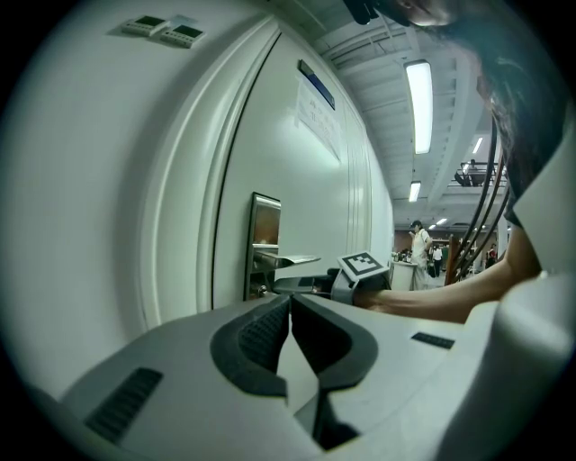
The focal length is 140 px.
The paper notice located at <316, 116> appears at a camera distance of 0.42 m.
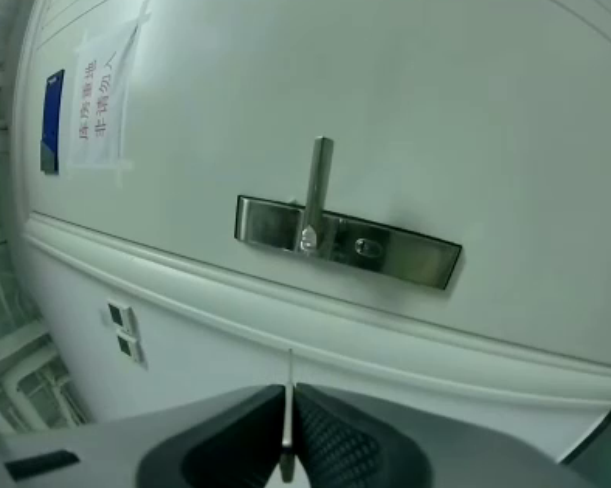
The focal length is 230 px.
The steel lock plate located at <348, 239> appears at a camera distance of 0.32 m.
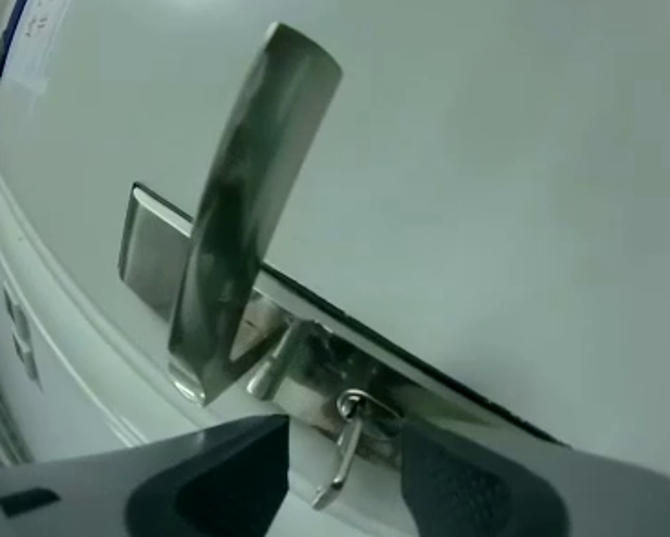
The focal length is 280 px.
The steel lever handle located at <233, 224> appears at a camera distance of 0.07 m.
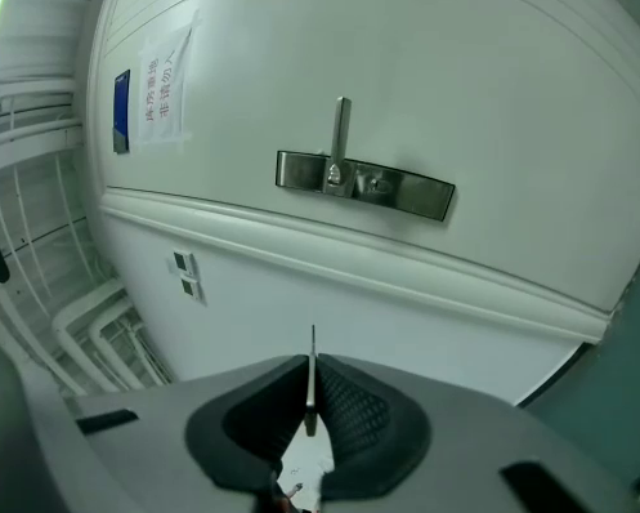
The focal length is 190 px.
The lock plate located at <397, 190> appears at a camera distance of 0.32 m.
